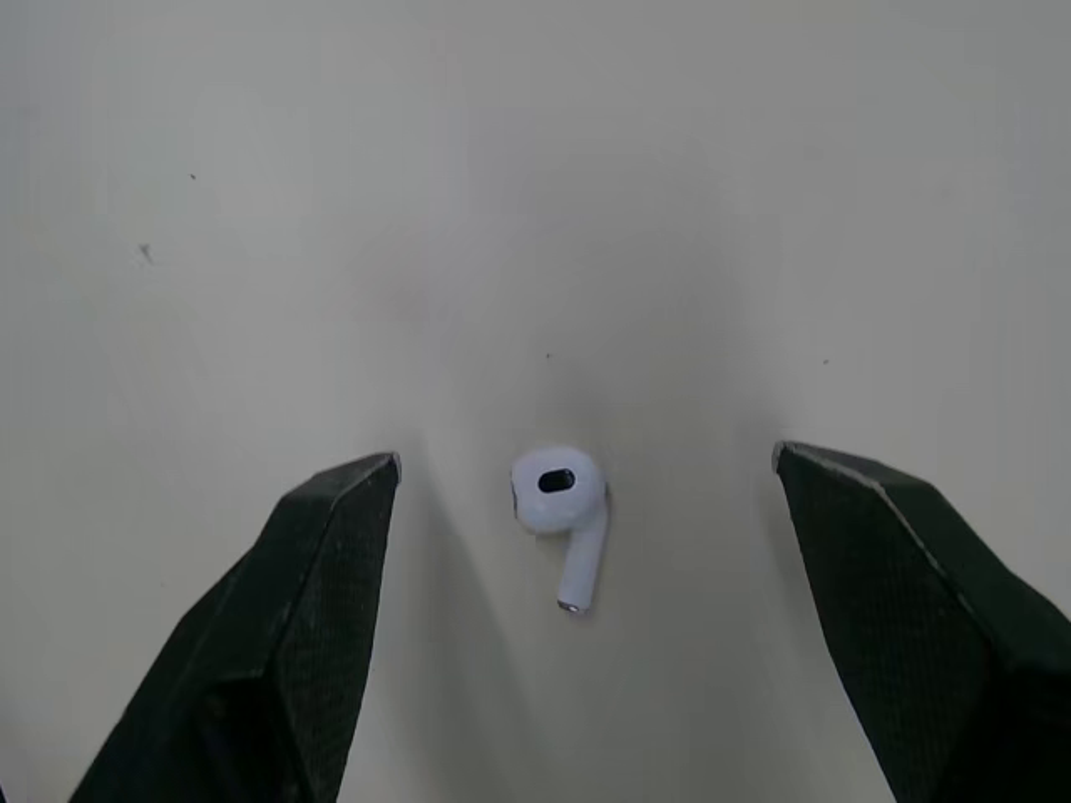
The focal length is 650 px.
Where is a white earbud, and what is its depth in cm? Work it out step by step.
Position in the image: (559, 485)
Edge pixels: (555, 446), (571, 611)
Apparent size = sqrt((571 - 555)^2 + (611 - 446)^2) = 166 px
Physical size: about 3.1 cm
Distance = focal length * physical size / apparent size = 650 * 3.1 / 166 = 12.1 cm
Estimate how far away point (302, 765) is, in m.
0.062
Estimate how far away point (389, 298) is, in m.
0.120
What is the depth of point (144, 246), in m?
0.119
